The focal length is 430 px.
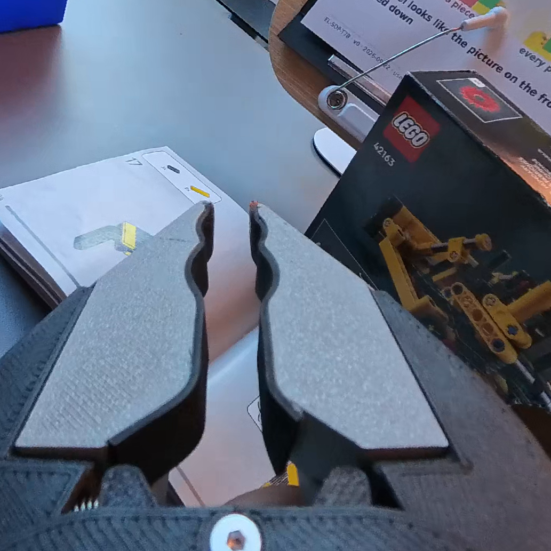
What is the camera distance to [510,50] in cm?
23.2

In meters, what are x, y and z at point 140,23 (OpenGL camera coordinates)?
(-0.117, 0.217, -0.342)

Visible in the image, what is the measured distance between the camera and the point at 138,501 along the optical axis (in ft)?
0.189

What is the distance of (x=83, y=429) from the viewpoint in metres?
0.065

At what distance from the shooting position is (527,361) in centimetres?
16.7

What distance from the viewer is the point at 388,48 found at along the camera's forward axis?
24.5cm

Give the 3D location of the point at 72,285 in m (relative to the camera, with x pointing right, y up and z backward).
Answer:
(-0.074, -0.003, -0.148)

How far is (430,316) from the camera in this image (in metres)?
0.196

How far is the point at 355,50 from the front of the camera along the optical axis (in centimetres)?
24.9

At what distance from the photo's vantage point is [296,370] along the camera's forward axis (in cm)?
7.9

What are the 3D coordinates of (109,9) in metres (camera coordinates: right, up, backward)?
(-0.141, 0.227, -0.335)

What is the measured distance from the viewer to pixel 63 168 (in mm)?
218
